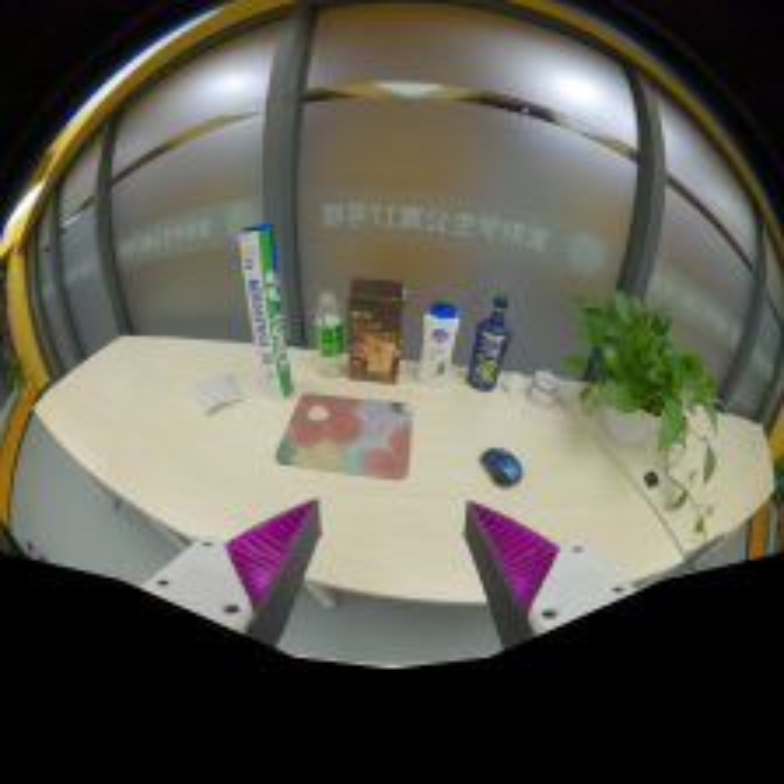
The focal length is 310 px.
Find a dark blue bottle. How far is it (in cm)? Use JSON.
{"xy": [491, 341], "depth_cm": 65.7}
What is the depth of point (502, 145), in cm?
51.9
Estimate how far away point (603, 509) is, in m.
0.477
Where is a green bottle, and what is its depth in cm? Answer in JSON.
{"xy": [330, 334], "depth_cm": 67.9}
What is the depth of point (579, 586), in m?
0.067
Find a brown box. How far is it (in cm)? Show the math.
Position in the image: (376, 327)
Opposite edges: (351, 332), (400, 332)
Span in pixels = 400 - 351 = 49 px
True span ≈ 10.8 cm
Depth = focal length * true span / span in pixels = 310 * 10.8 / 49 = 68.3 cm
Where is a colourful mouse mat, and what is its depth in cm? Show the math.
Position in the image: (344, 432)
Opposite edges: (287, 430), (409, 442)
Span in pixels = sqrt((409 - 287)^2 + (442 - 430)^2) = 123 px
True span ≈ 25.3 cm
Depth = focal length * true span / span in pixels = 310 * 25.3 / 123 = 63.8 cm
